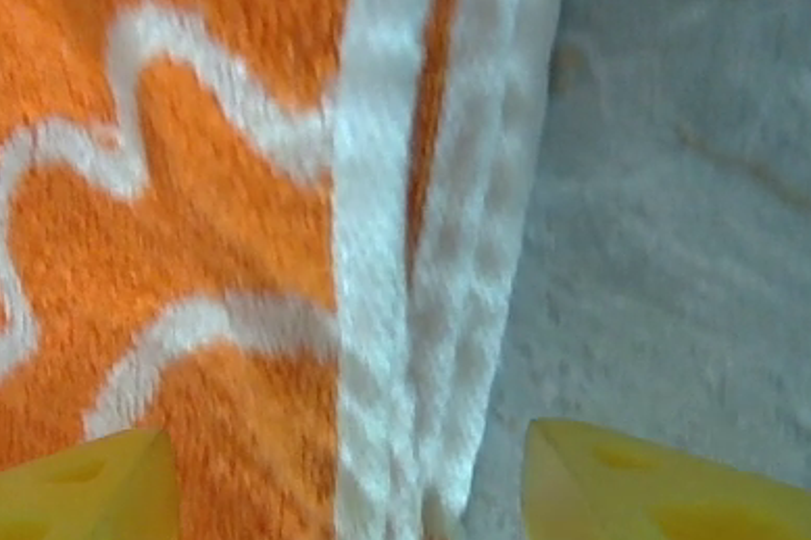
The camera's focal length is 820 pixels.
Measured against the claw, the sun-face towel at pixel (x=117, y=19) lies left.
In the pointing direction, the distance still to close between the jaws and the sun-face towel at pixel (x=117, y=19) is 1.4 cm.
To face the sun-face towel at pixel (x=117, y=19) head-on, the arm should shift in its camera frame up.
